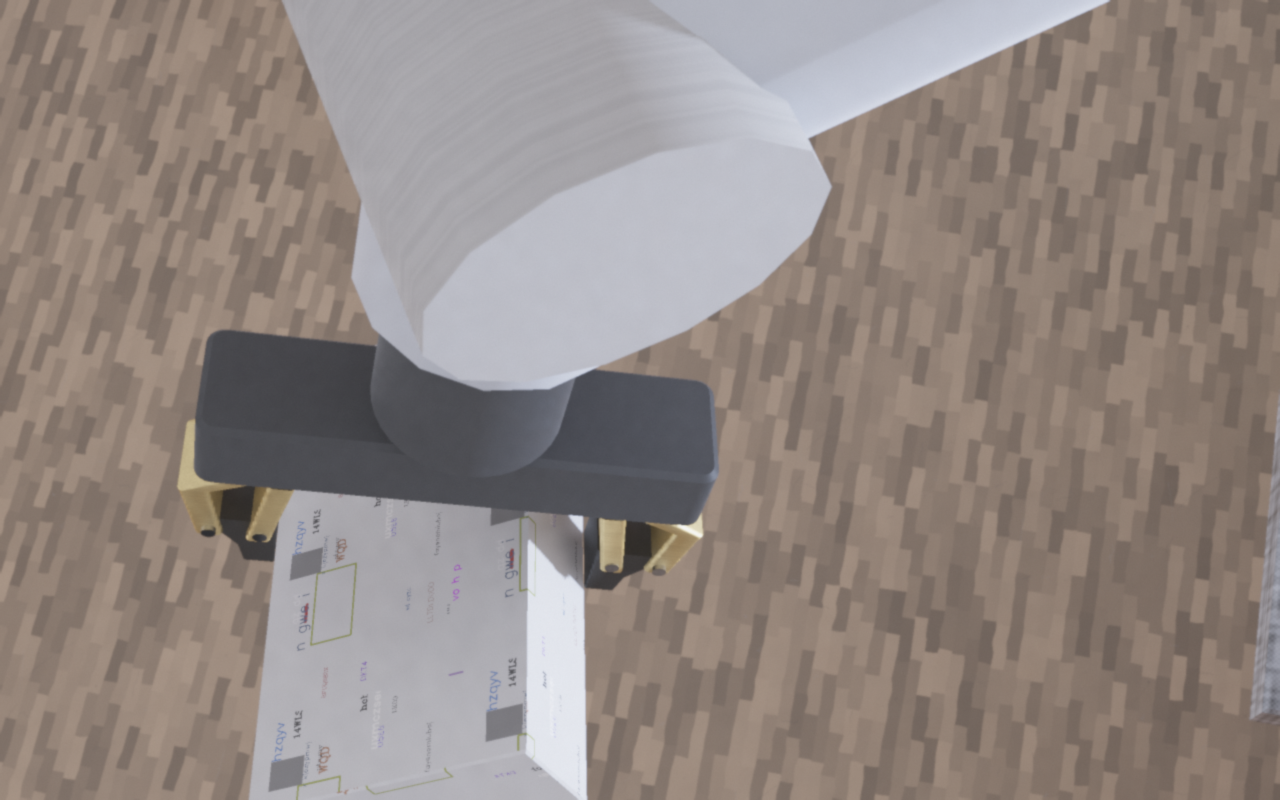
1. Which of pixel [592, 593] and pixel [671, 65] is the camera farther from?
pixel [592, 593]
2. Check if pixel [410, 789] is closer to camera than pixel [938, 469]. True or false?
true
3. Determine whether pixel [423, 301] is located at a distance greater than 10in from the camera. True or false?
true
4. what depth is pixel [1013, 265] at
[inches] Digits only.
77
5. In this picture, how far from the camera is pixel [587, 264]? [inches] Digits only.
15
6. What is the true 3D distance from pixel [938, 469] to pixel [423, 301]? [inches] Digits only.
61
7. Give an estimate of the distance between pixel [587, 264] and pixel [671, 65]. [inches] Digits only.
2
